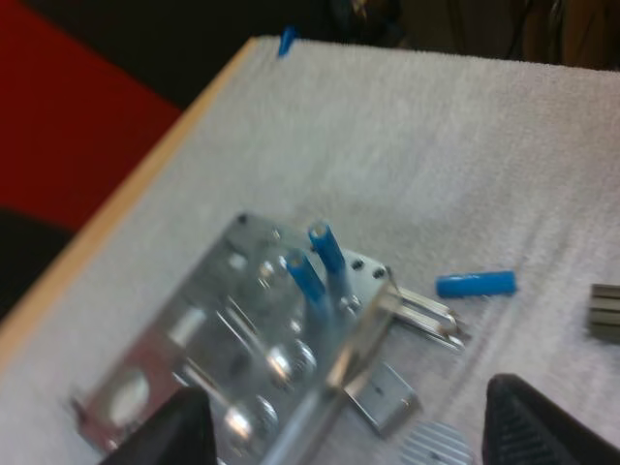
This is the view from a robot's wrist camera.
From the viewpoint of this photo, the machined silver metal fixture plate seen at (241, 340) is 48.7 centimetres away.
From where the picture was taken, the point at (376, 81) is about 73.2 centimetres away.
The photo places the point at (427, 204) at a depth of 58.7 centimetres.
